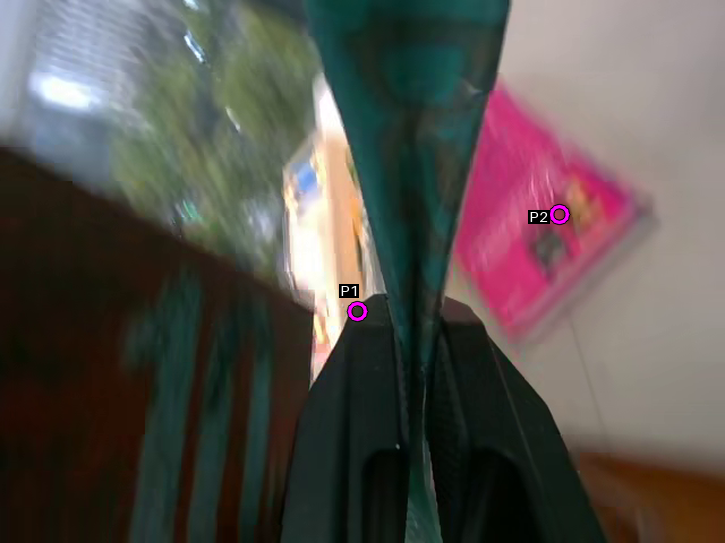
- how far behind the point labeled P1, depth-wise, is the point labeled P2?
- roughly 29.0 cm
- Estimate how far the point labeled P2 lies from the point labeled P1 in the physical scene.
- roughly 33.8 cm
